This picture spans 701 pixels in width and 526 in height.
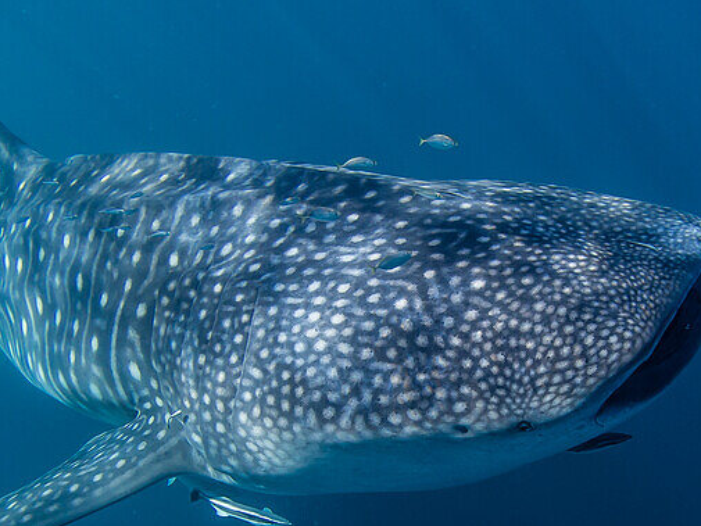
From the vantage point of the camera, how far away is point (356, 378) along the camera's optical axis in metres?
2.93

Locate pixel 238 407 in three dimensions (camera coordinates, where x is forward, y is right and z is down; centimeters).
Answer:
(345, -52, 67)

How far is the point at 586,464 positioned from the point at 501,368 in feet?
21.3

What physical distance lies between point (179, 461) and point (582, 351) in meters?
2.31

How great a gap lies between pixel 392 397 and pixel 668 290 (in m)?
1.03

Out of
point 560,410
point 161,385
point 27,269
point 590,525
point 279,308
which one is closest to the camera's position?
point 560,410

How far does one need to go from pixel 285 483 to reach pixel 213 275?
1.12 meters

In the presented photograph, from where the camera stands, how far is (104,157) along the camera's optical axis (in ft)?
17.9

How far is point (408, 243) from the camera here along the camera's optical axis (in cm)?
327

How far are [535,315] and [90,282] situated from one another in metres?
3.12

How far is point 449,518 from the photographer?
780cm

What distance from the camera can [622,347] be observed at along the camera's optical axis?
2495mm

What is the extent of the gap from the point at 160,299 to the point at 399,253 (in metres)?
1.62

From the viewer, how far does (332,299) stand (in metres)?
3.22

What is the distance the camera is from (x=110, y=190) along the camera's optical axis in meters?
5.05

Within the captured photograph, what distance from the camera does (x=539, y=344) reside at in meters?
2.60

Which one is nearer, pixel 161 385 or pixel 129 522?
pixel 161 385

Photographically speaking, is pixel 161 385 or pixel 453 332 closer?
pixel 453 332

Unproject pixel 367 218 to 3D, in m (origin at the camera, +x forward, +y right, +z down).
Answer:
(3.61, 0.07, -0.21)

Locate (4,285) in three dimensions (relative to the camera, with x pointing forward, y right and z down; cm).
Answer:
(594, -281, 18)

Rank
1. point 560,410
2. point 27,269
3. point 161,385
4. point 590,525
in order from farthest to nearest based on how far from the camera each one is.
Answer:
1. point 590,525
2. point 27,269
3. point 161,385
4. point 560,410

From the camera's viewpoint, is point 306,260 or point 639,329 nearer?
point 639,329

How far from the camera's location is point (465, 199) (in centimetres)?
359
